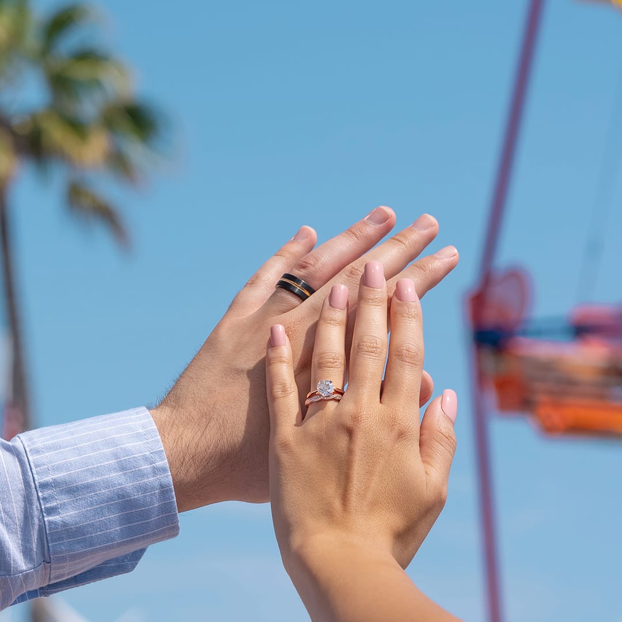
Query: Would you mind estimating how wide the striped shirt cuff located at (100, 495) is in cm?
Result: 8.0
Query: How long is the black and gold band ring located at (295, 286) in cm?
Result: 2.4
